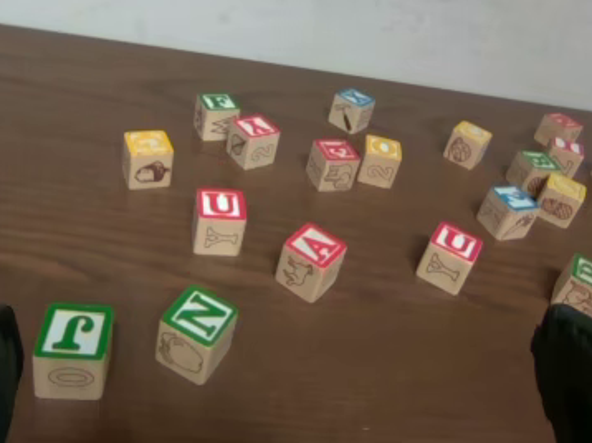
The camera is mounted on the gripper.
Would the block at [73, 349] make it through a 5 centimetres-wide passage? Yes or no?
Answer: Yes.
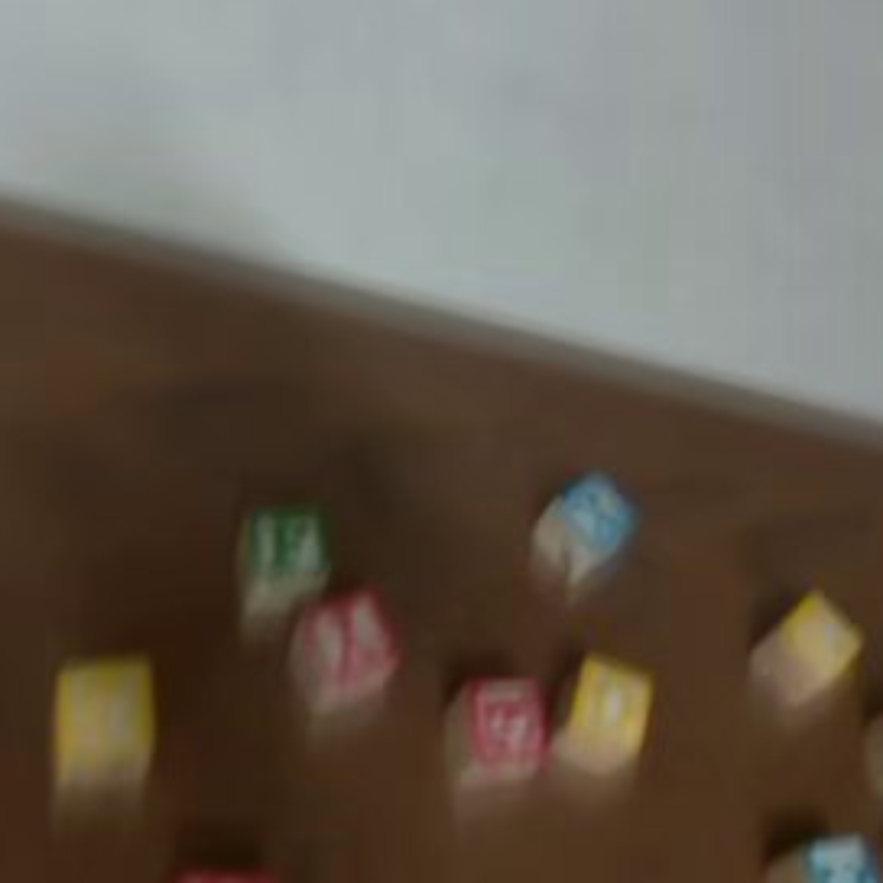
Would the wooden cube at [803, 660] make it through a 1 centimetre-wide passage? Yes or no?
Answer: No.
